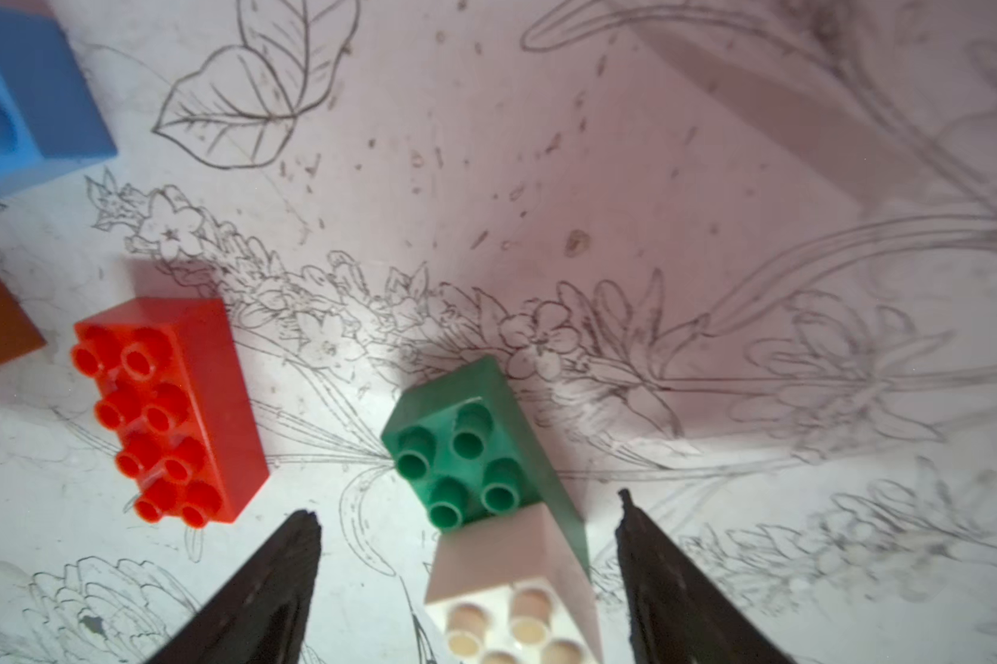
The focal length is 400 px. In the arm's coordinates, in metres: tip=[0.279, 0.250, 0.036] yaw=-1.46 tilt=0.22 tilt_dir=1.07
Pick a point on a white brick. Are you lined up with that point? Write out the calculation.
White brick: at (513, 598)
Where the gripper would land: (473, 507)
Error right in the picture ≈ 0.011 m
Error up in the picture ≈ -0.006 m
Picture right, in the arm's axes = (cos(yaw), sin(yaw)) = (cos(-1.46), sin(-1.46)) = (0.111, -0.994)
Picture up, in the arm's axes = (-sin(yaw), cos(yaw)) = (0.994, 0.111)
Move = error right · picture right + error up · picture up = 0.011 · (0.111, -0.994) + (-0.006) · (0.994, 0.111) = (-0.005, -0.012) m
Goal = tip + move = (0.279, 0.250) + (-0.005, -0.012) = (0.274, 0.238) m
Distance to move = √((-0.005)² + (-0.012)²) = 0.013 m
Lined up (within 0.02 m)? 0.013 < 0.02, so yes
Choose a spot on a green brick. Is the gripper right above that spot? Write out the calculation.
Green brick: at (459, 449)
Where the gripper would land: (473, 507)
Error right in the picture ≈ -0.004 m
Error up in the picture ≈ 0.018 m
Picture right, in the arm's axes = (cos(yaw), sin(yaw)) = (cos(-1.46), sin(-1.46)) = (0.111, -0.994)
Picture up, in the arm's axes = (-sin(yaw), cos(yaw)) = (0.994, 0.111)
Move = error right · picture right + error up · picture up = -0.004 · (0.111, -0.994) + 0.018 · (0.994, 0.111) = (0.017, 0.006) m
Goal = tip + move = (0.279, 0.250) + (0.017, 0.006) = (0.296, 0.256) m
Distance to move = √(0.017² + 0.006²) = 0.018 m
Lined up (within 0.02 m)? 0.018 < 0.02, so yes
